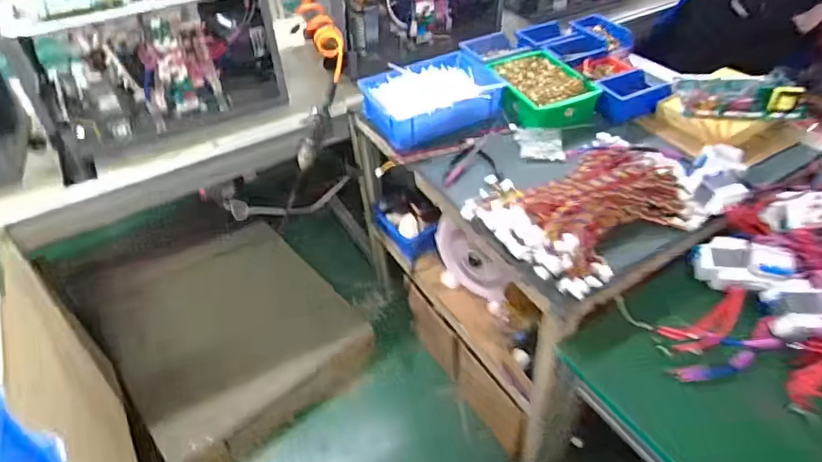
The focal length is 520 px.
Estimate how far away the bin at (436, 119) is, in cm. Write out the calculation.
Opposite edges: (369, 122), (496, 73)
Physical size ≈ 33.1 cm
Size in the image = √((496 − 369)² + (122 − 73)²) = 136 px
Depth = focal length × physical size / size in the image = 520 × 33.1 / 136 = 126.6 cm
